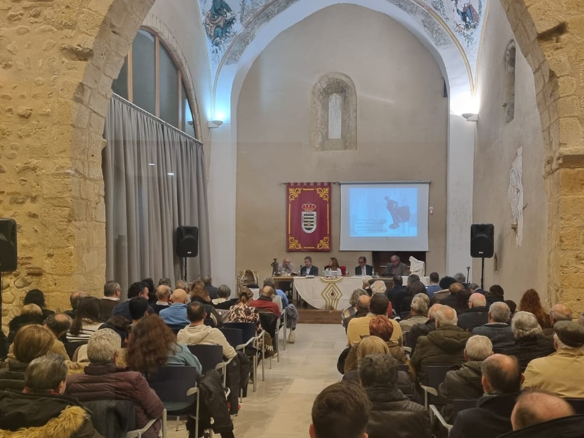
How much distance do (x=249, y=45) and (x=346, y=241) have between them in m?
5.01

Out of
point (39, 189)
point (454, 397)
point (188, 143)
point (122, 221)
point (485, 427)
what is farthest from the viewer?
point (188, 143)

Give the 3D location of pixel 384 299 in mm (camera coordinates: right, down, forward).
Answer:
(777, 676, 5034)

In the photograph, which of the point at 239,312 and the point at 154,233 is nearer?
the point at 239,312

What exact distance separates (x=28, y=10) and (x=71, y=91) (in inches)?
36.1

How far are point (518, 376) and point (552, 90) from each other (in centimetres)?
374

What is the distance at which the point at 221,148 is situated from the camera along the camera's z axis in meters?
14.4

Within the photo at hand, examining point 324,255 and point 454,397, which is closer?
point 454,397

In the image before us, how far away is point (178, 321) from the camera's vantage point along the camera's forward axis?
210 inches

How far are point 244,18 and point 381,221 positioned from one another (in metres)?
5.50

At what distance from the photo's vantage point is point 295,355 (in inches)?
313

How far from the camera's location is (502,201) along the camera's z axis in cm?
1024

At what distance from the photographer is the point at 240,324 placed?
222 inches

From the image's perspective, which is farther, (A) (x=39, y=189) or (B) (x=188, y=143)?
(B) (x=188, y=143)

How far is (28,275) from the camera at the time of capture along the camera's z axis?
5.84 m

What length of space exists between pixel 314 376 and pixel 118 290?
2.33 meters

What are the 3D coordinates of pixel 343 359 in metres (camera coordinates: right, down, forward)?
(0.41, 1.13, 4.77)

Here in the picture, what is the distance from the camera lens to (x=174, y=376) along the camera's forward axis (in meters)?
3.53

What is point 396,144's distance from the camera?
47.4ft

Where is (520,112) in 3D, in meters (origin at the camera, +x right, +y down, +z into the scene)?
(3.34, -1.55, 8.83)

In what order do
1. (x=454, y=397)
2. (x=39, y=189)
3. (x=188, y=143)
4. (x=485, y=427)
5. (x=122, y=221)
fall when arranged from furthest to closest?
(x=188, y=143)
(x=122, y=221)
(x=39, y=189)
(x=454, y=397)
(x=485, y=427)

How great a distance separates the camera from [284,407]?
17.4 feet

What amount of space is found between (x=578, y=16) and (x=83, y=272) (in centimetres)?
507
